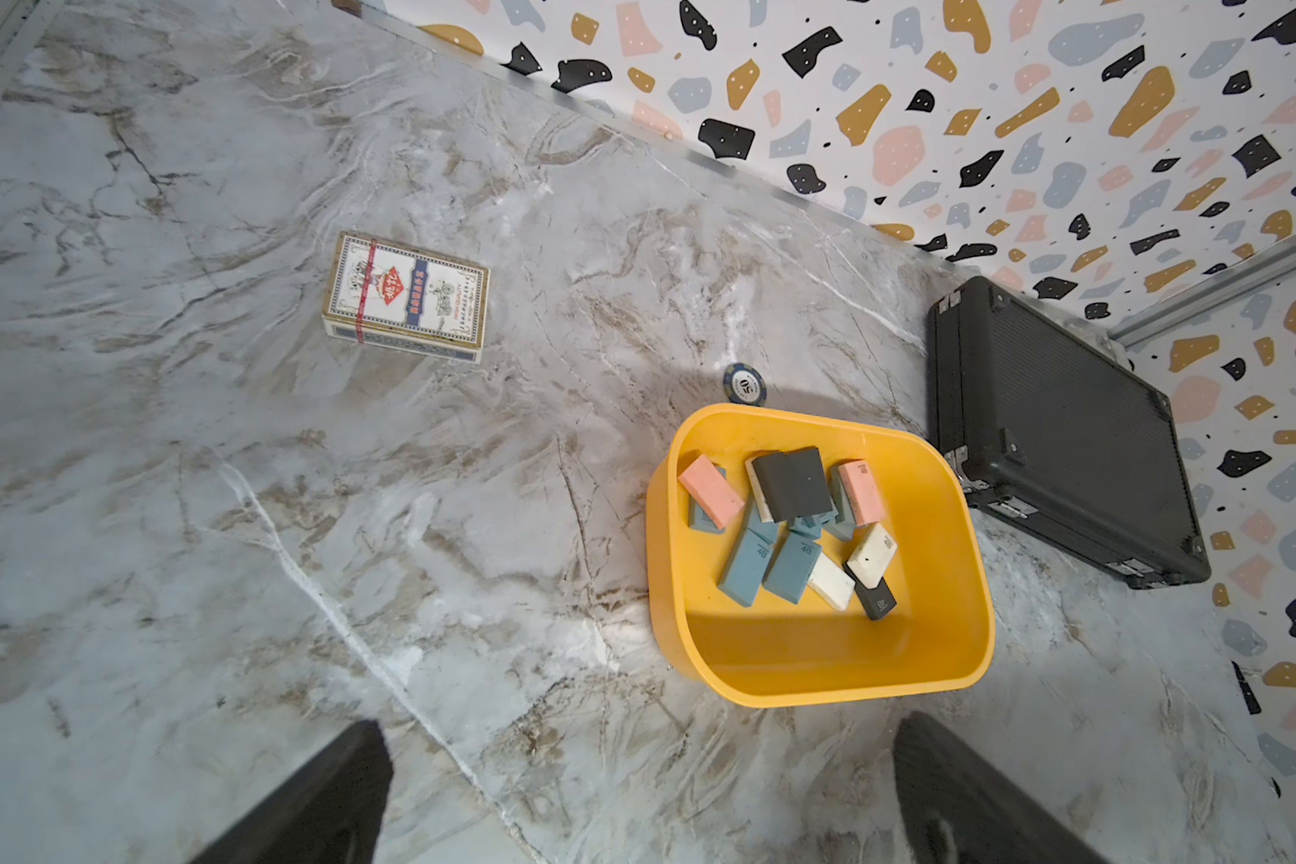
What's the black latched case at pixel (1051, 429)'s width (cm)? Probably around 31.1 cm.
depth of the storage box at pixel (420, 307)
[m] Roughly 0.311 m from the viewpoint.
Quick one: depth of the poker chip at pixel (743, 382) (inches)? Depth: 16.3 in.
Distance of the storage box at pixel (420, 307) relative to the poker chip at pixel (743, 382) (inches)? Approximately 9.5 in.
